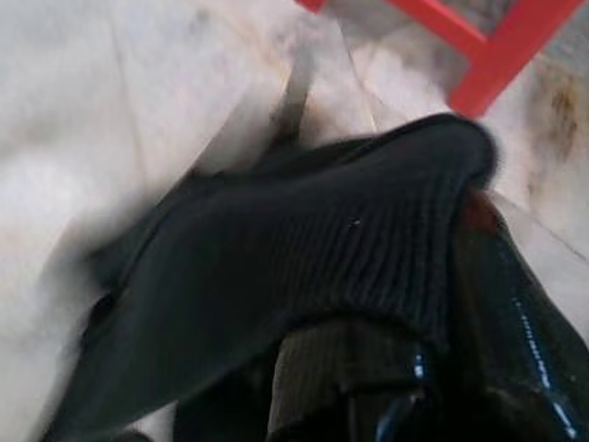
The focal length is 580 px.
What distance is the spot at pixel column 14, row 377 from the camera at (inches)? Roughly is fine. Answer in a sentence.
The distance from the camera to the spot at pixel column 14, row 377 is 25 inches.
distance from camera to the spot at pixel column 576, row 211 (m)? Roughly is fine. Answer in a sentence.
The camera sees the spot at pixel column 576, row 211 at a depth of 0.85 meters.
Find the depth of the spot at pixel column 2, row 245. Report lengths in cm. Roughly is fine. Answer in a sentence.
The spot at pixel column 2, row 245 is at a depth of 68 centimeters.
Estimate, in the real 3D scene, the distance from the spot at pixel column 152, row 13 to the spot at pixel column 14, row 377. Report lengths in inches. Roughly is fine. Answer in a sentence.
The distance separating the spot at pixel column 152, row 13 and the spot at pixel column 14, row 377 is roughly 19 inches.
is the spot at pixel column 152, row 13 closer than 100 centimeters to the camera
Yep
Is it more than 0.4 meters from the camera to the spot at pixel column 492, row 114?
Yep
